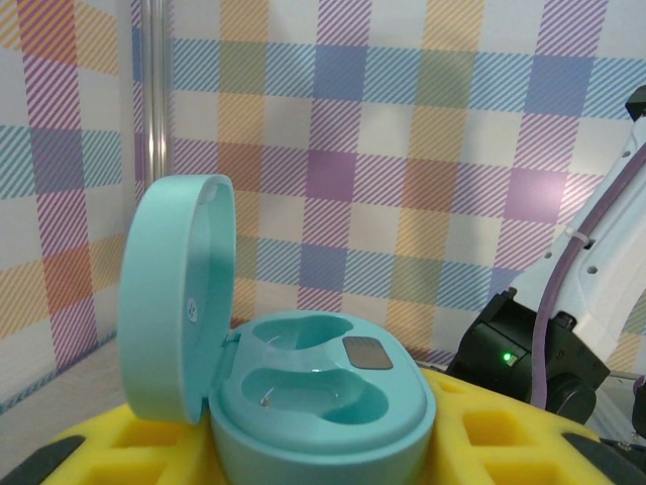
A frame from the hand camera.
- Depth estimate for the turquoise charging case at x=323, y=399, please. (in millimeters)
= 82
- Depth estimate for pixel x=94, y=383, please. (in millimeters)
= 555
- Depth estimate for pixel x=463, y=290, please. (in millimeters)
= 727
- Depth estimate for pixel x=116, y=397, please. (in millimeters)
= 528
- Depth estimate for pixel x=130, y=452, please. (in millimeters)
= 64
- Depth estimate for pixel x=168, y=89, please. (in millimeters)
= 735
